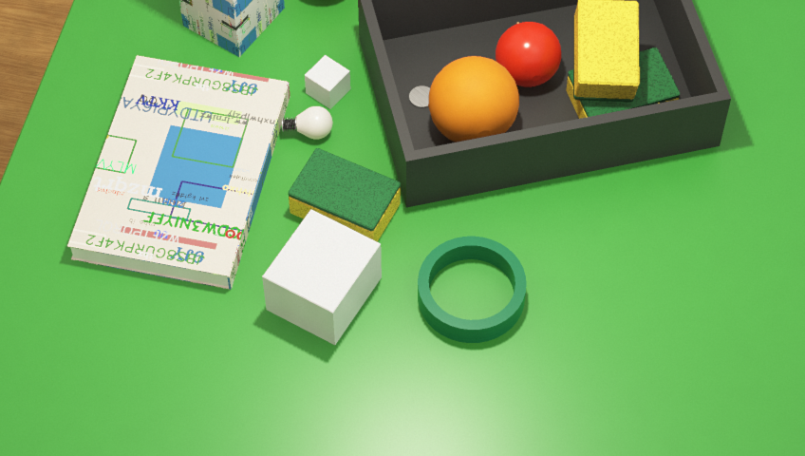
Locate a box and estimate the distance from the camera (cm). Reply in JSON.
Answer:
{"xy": [322, 276], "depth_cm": 163.5}

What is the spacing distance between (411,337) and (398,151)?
0.17m

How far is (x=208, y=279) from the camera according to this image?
169.4cm

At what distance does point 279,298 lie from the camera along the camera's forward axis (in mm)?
1652

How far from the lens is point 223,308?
168.6 centimetres

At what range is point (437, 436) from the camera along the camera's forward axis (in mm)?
1618

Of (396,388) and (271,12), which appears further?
(271,12)

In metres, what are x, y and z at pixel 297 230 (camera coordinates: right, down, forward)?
(-0.091, 0.002, 1.660)

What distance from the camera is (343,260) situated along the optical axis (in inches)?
64.71

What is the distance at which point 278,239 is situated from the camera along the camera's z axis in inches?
67.86

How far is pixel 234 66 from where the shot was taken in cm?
182.9

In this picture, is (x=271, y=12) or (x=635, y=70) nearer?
(x=635, y=70)

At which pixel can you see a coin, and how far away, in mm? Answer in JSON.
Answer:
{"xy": [420, 96], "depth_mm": 1803}

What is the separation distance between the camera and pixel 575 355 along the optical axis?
166.0cm

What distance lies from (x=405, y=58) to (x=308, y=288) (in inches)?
12.00

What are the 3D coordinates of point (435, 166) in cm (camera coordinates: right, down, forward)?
(2.9, -5.4, 169.6)

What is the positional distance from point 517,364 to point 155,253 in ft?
1.10

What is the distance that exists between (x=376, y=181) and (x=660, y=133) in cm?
26.3
